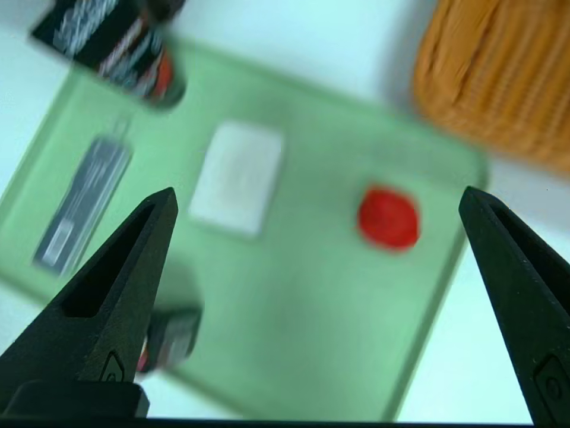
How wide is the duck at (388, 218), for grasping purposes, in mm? The duck at (388, 218): about 48 mm.
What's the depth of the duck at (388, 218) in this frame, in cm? Its depth is about 27.9 cm.
